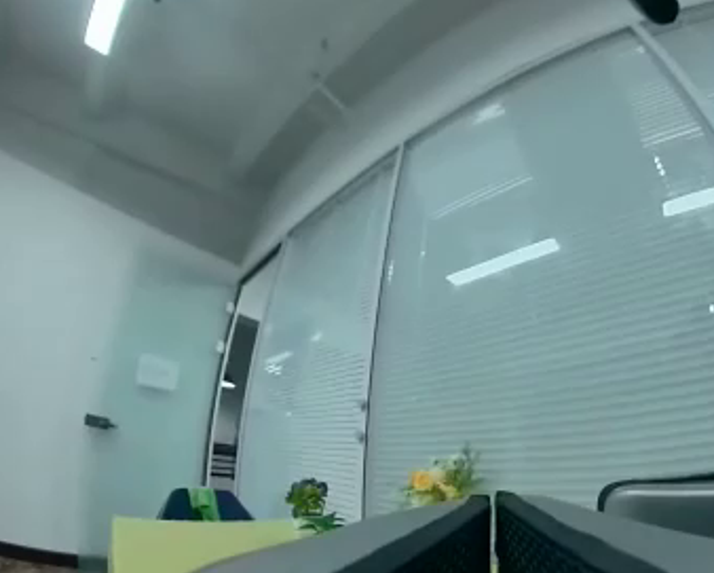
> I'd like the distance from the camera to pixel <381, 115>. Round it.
1.9 metres
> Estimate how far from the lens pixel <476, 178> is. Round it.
1.0 metres
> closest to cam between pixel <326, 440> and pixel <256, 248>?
pixel <326, 440>
